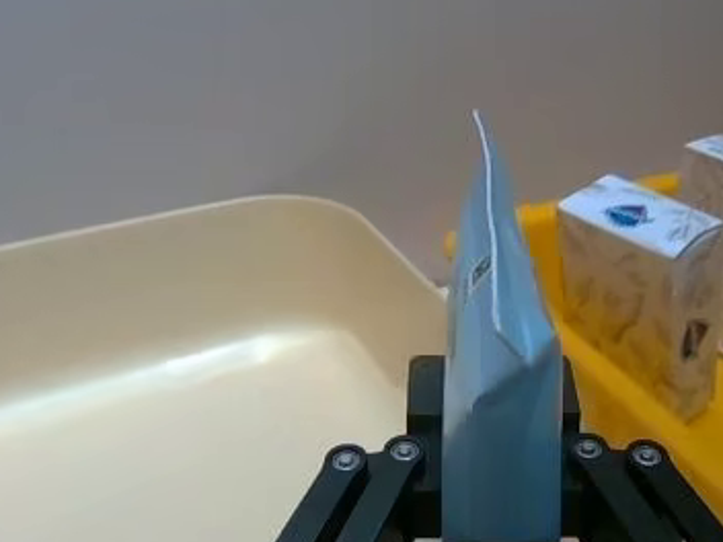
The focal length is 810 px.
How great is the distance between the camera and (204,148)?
0.39 meters

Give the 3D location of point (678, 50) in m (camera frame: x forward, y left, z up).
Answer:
(0.471, -0.195, 0.136)

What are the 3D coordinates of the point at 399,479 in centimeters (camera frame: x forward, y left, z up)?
(15.2, -0.7, -3.8)

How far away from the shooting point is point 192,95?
379 millimetres

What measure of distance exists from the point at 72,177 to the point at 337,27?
13.9 centimetres

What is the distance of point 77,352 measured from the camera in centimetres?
40.1

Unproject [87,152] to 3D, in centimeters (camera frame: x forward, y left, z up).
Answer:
(37.4, 12.1, 5.3)

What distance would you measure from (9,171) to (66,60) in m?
0.06

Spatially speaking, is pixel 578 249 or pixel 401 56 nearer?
pixel 578 249

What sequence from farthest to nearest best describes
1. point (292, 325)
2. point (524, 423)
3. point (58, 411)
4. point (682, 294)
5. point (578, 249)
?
point (292, 325), point (58, 411), point (578, 249), point (682, 294), point (524, 423)

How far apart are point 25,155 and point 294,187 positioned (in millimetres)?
123

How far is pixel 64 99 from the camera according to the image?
36.0 centimetres

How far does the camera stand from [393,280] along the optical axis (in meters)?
0.36

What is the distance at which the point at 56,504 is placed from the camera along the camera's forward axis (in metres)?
0.35

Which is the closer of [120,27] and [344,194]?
[120,27]

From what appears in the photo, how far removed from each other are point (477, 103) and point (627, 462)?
0.31 m

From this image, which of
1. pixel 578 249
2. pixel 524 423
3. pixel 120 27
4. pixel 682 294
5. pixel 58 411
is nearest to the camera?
pixel 524 423

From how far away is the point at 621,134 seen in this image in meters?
0.48

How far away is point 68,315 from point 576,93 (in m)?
0.29

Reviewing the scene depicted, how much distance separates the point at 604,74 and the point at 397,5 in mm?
142

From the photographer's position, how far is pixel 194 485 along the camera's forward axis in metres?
0.35

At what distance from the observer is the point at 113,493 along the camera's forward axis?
35.3 cm

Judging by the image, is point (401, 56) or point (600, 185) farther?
point (401, 56)
